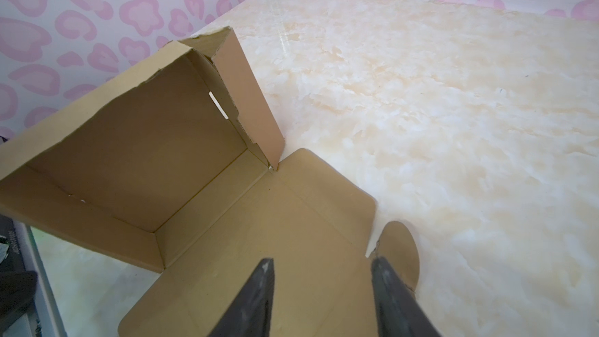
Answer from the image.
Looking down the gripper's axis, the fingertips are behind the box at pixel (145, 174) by 13.3cm.
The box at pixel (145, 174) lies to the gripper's left.
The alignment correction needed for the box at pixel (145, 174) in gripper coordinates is 18.2cm to the left and 4.9cm down.
